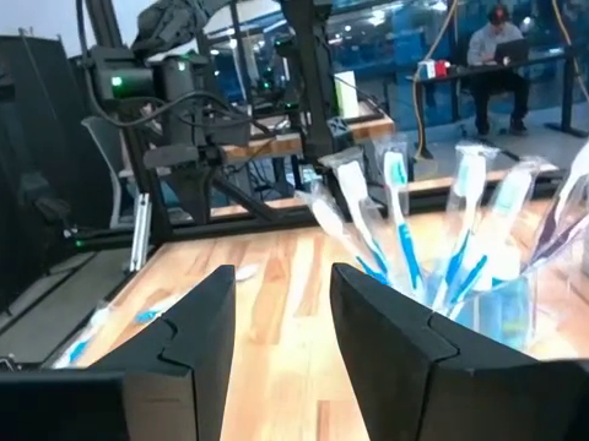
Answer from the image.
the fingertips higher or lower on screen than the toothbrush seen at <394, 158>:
lower
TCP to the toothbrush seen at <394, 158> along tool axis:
24.8 centimeters
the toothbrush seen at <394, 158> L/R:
right
